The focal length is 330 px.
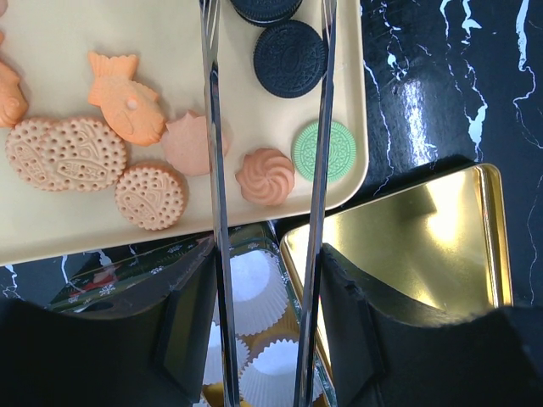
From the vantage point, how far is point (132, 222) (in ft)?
0.76

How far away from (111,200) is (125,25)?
0.377 feet

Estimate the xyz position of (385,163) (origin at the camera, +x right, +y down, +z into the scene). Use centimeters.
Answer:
(8.5, -3.3, 24.9)

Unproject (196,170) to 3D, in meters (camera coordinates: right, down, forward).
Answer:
(-0.051, -0.024, 0.220)

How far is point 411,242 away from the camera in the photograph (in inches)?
10.68

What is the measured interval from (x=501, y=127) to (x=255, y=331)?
241mm

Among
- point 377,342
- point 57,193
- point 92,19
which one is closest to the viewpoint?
point 377,342

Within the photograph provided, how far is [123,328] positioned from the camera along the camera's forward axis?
53mm

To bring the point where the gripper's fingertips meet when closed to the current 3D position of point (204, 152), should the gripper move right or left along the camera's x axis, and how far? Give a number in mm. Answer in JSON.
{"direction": "left", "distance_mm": 43}

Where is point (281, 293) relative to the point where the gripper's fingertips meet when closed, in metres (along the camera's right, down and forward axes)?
(0.008, 0.043, 0.086)

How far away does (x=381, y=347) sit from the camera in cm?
6.5

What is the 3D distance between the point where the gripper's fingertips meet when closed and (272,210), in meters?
0.10

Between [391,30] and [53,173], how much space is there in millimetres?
236

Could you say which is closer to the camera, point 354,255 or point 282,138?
point 282,138

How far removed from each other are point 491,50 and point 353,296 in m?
0.23

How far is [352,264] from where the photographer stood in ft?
0.37

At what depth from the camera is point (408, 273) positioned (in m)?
0.28

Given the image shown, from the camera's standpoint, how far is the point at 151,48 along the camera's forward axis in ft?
0.68

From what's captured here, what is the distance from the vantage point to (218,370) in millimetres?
257

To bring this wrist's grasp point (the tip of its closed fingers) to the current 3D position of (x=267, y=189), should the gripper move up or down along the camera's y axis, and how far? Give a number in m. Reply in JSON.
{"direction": "up", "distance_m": 0.031}

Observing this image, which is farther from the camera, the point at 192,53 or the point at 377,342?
the point at 192,53

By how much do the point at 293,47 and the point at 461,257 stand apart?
218 millimetres

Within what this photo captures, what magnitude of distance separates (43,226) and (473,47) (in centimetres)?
33.0

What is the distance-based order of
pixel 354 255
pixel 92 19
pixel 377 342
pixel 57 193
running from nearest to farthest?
1. pixel 377 342
2. pixel 92 19
3. pixel 57 193
4. pixel 354 255

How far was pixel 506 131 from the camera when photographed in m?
0.25

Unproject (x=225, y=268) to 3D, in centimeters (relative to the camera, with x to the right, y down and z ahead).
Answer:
(-2.1, 2.7, 14.3)

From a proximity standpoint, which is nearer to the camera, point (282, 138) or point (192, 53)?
point (192, 53)
